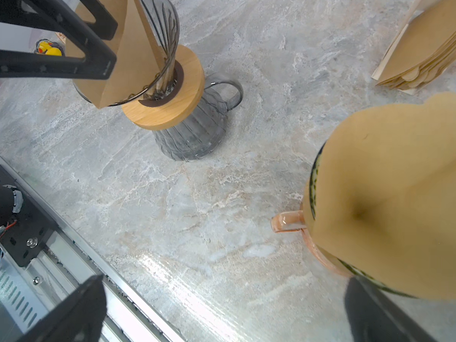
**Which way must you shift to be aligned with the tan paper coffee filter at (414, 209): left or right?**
right

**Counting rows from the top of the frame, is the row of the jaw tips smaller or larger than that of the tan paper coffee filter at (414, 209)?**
larger

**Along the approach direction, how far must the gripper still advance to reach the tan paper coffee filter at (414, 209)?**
about 6.3 cm

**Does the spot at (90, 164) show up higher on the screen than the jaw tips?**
yes

